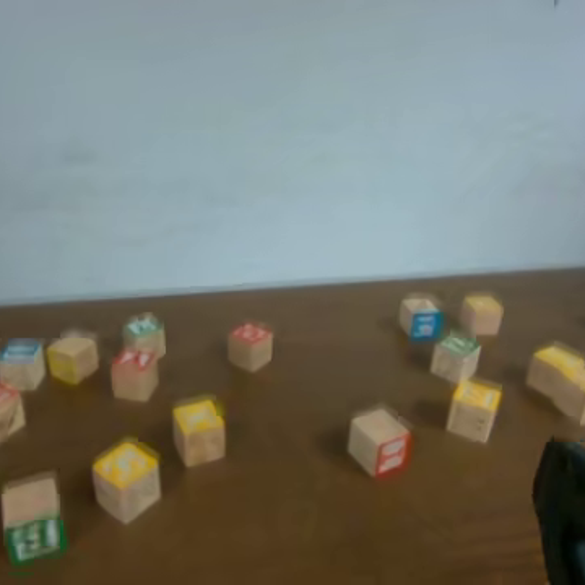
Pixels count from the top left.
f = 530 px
Looking at the block near <129, 463>, how wide is it?
A) 1.7 cm B) 2.8 cm C) 4.7 cm D) 7.8 cm
C
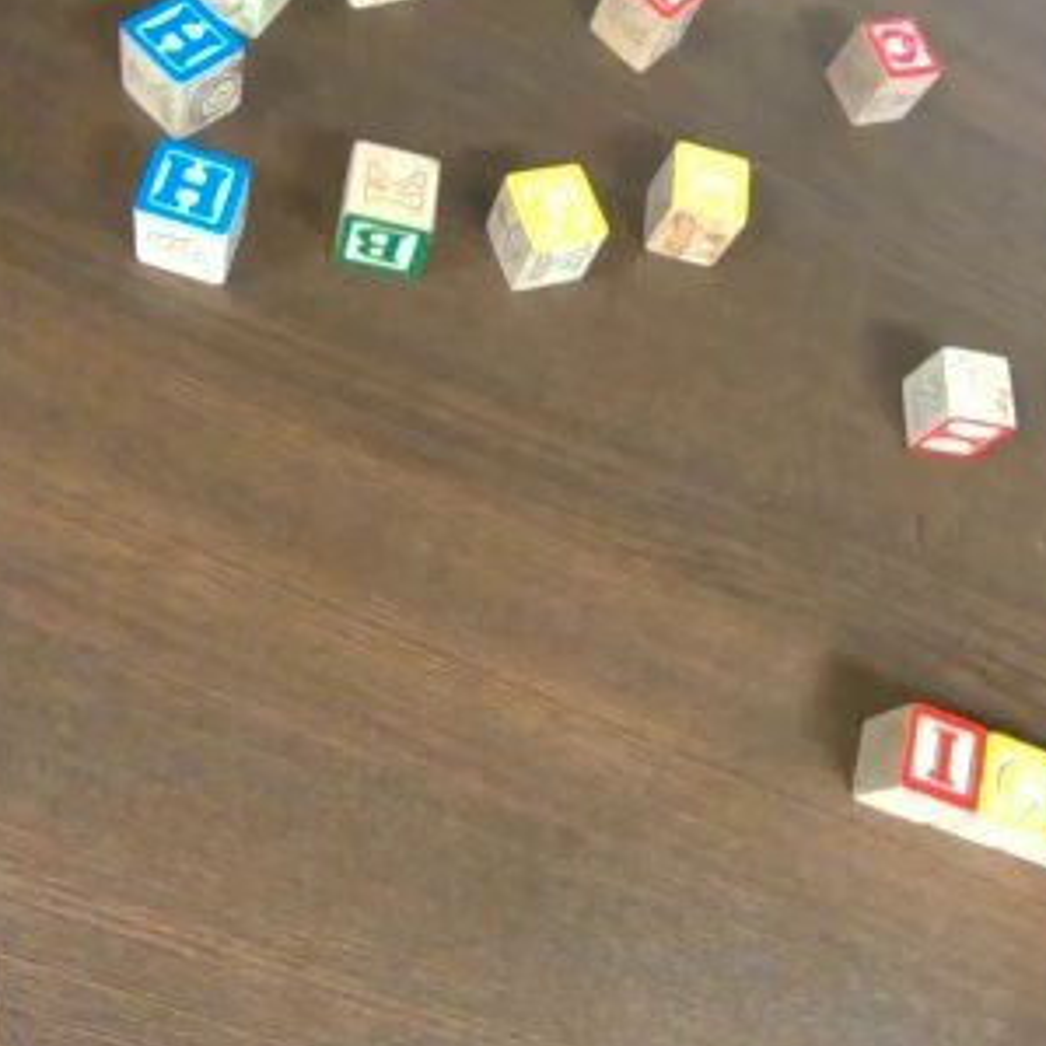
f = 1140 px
Looking at the blue-framed cube near <194, 201>, how wide is it?
A) 1.8 cm B) 3.4 cm C) 1.0 cm
B
